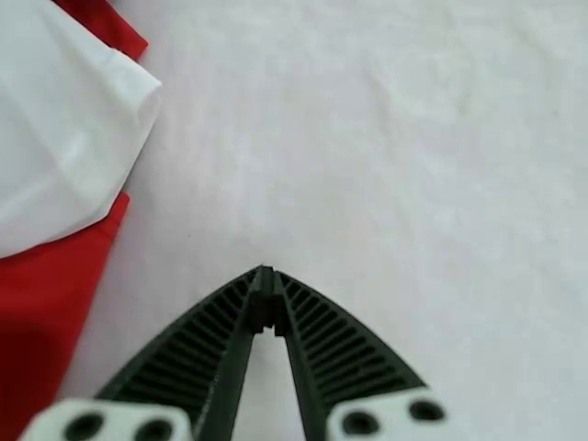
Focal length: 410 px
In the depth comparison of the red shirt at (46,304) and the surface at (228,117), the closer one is the red shirt at (46,304).
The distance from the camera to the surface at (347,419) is 71 mm.
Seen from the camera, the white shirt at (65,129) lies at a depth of 121 mm.
